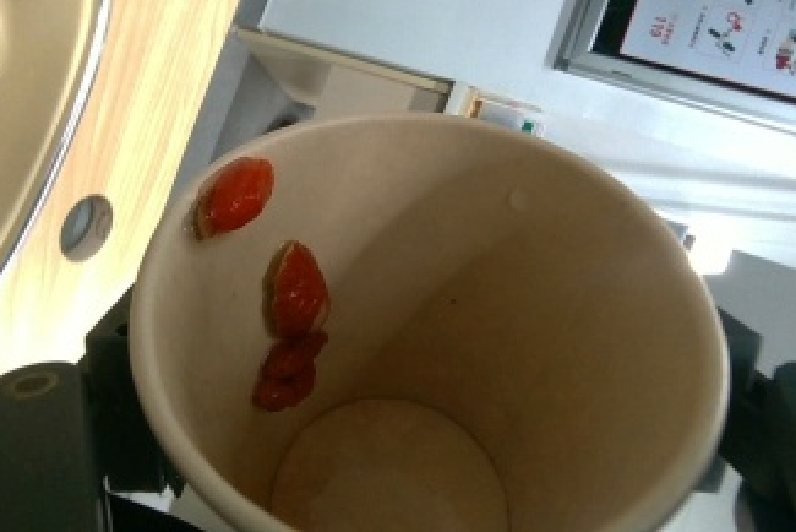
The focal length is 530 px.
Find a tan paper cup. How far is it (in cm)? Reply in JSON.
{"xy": [513, 405], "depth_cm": 12.1}
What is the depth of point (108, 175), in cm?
36.9
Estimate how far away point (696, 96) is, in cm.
128.6
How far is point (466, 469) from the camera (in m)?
0.14
